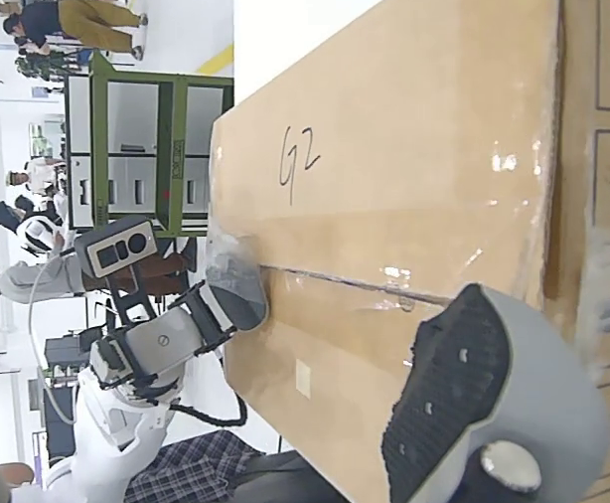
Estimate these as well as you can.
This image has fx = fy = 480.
The spot at (431, 270) sits 18 centimeters from the camera.
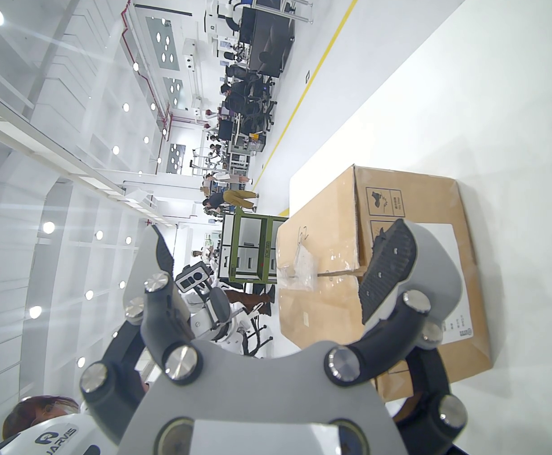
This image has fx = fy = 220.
The spot at (260, 120) sits 432 centimeters from the camera.
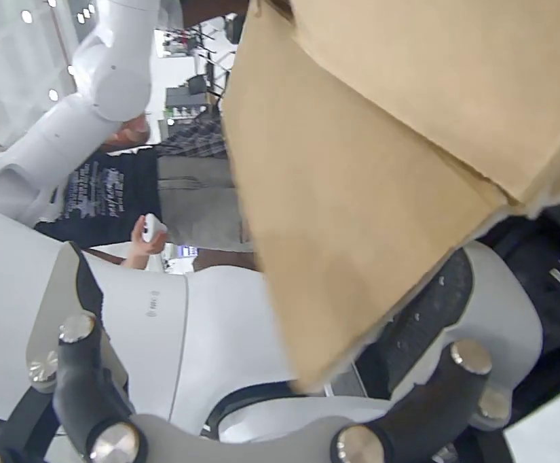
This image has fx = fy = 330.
The spot at (57, 401) sits 6 centimeters from the camera.
